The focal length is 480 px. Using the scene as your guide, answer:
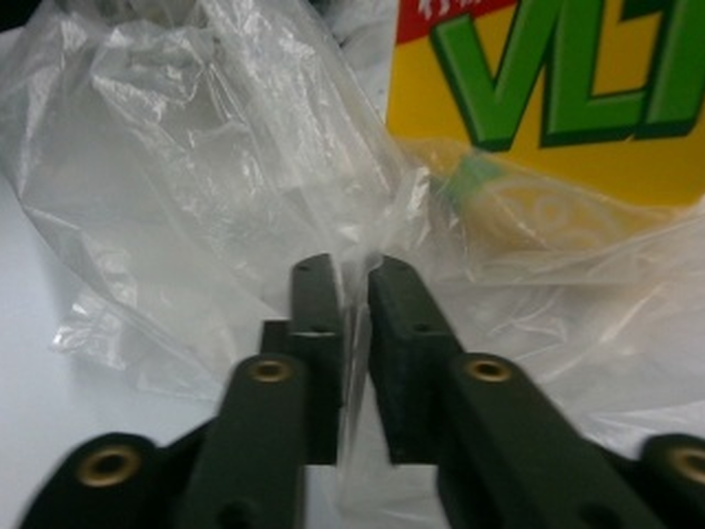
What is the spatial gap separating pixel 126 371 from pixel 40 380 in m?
0.04

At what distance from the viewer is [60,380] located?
113 mm

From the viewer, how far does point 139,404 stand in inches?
3.66

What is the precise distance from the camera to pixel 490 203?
9.7cm

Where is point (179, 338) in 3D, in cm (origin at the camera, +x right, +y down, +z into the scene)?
(-3.6, 1.6, 9.8)

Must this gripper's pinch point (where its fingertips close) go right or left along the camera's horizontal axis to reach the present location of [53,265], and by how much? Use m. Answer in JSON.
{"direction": "left", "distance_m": 0.083}

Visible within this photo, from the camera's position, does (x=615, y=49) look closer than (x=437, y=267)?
Yes

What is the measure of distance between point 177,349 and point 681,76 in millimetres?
101

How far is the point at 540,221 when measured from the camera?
3.90 inches

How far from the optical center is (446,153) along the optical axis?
4.07 inches

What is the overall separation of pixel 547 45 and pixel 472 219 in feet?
0.11

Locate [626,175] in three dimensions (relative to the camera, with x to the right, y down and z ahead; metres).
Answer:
(0.051, -0.017, 0.095)

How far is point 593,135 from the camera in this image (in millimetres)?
93

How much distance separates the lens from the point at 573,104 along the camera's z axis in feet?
0.30

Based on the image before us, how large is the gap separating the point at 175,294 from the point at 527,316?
7.5 centimetres

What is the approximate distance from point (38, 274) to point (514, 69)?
132mm

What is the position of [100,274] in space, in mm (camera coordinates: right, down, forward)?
(-59, 2, 108)

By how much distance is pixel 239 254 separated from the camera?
4.34 inches

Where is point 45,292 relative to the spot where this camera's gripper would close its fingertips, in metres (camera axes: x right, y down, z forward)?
(-0.084, 0.001, 0.014)

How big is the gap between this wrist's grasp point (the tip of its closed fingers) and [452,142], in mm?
42

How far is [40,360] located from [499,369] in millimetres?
112

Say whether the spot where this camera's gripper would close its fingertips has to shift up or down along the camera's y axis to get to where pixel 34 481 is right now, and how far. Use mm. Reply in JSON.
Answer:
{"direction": "down", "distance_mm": 42}

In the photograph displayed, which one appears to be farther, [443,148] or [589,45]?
[443,148]

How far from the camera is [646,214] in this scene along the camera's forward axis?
92 millimetres
